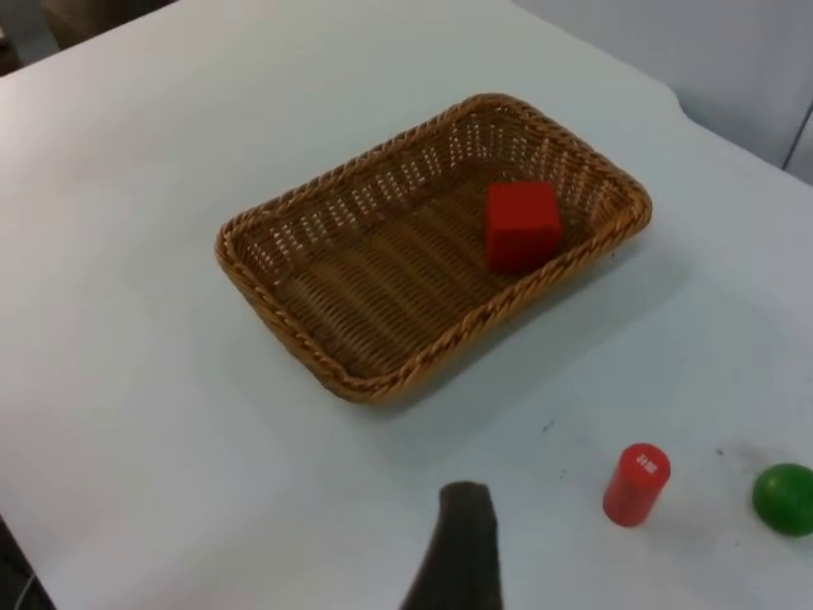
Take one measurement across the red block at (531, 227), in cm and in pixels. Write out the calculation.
Actual span ≈ 5.4 cm
Edge pixels: (485, 229), (560, 226)
Span in pixels = √((560 - 485)² + (229 - 226)²) = 75 px
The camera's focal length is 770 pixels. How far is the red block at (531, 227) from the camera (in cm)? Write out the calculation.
Distance from the camera = focal length × actual span / span in pixels = 770 × 5.4 / 75 = 55.4 cm
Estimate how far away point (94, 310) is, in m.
0.608
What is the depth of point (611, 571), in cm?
47.4
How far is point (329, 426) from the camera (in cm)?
54.0
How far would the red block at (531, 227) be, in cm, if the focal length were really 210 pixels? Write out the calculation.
Distance from the camera = focal length × actual span / span in pixels = 210 × 5.4 / 75 = 15.1 cm
